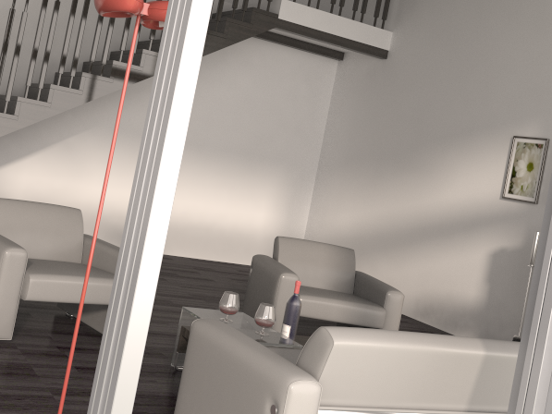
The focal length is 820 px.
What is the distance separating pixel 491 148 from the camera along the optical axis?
7.81 metres

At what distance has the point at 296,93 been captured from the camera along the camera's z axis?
32.7 ft

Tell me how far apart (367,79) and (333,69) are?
700 mm

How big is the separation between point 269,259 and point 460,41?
3.56m

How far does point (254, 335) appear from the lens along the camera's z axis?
434 centimetres

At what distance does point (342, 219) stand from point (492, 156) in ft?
7.71

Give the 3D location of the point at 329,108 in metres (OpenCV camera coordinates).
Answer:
(0.67, -1.23, 10.22)

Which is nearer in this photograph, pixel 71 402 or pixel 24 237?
pixel 71 402

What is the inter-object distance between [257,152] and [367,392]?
22.5ft

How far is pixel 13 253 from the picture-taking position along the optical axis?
14.4 ft

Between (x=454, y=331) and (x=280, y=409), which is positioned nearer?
(x=280, y=409)

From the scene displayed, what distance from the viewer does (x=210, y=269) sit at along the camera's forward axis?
353 inches

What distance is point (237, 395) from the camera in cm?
313

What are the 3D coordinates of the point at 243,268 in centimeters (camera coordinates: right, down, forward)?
(-38, 71, 960)

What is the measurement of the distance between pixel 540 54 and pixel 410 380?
5.07 m

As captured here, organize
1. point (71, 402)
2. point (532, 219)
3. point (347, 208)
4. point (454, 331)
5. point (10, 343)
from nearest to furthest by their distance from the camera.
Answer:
1. point (71, 402)
2. point (10, 343)
3. point (532, 219)
4. point (454, 331)
5. point (347, 208)

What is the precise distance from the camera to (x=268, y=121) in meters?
9.84

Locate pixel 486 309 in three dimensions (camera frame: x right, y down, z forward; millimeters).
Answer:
(1897, 912, 7621)

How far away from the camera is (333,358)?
297 centimetres

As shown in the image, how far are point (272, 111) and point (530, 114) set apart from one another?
3343 millimetres

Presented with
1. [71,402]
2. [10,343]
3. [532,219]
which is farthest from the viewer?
[532,219]

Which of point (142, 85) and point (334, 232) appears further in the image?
point (334, 232)

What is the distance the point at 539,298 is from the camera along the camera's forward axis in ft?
9.59
